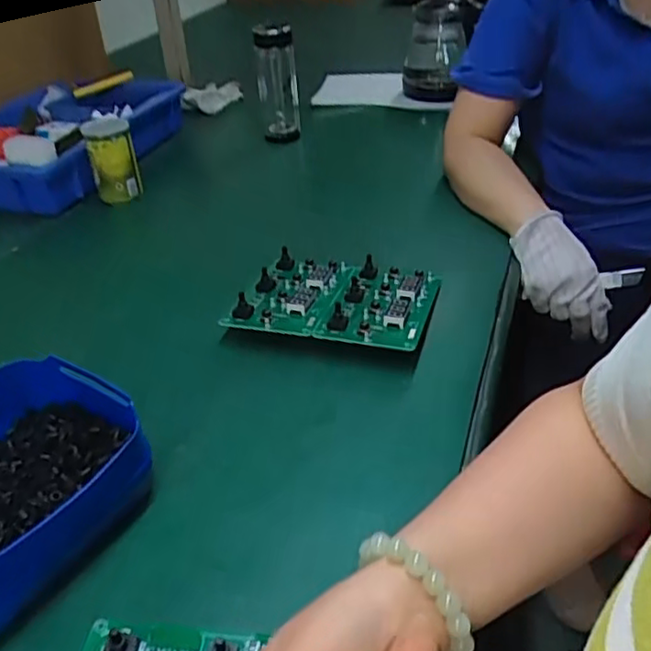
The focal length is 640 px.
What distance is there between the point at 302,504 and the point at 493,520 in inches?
7.51

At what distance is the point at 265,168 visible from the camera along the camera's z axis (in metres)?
1.271

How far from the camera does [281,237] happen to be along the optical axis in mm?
1339

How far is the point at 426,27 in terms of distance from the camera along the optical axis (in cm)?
118.0

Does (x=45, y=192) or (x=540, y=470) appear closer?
(x=540, y=470)

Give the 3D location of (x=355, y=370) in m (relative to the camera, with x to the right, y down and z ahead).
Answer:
(0.028, 0.043, 0.608)

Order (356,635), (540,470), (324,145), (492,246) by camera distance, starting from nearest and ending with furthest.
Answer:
(356,635) < (540,470) < (492,246) < (324,145)

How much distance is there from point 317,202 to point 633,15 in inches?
23.40

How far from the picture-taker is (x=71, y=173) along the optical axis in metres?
0.952

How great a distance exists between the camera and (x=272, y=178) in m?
1.248

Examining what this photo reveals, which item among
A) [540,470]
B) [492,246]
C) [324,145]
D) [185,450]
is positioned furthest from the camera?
[324,145]

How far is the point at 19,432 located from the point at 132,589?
178 mm

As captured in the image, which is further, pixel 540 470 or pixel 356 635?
pixel 540 470

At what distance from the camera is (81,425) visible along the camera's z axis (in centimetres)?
52.4

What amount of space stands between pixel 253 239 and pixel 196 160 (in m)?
0.223

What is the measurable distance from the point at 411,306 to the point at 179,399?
9.88 inches

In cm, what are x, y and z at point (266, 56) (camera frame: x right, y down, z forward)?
(-10.1, -46.1, 109.8)

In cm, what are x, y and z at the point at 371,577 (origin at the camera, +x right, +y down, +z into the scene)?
(2.3, 12.5, 31.9)

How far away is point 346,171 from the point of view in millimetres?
1149

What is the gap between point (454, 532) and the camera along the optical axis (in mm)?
341

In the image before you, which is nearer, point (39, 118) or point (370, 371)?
point (370, 371)

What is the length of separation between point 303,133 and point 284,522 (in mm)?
823

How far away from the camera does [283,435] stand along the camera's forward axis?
0.557 meters
